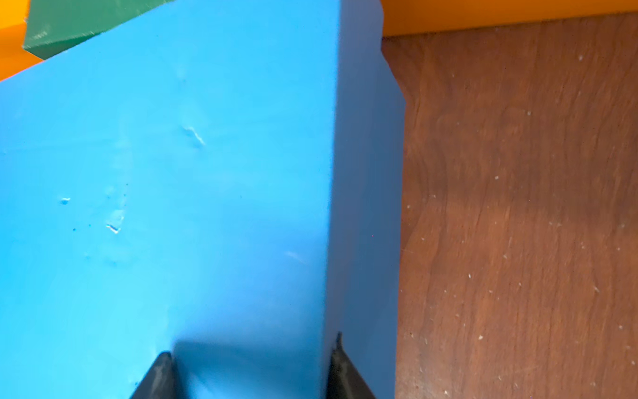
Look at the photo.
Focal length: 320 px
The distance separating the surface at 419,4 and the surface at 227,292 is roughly 0.214 m.
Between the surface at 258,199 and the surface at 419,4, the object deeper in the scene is the surface at 419,4.
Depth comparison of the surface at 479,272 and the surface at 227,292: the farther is the surface at 479,272.
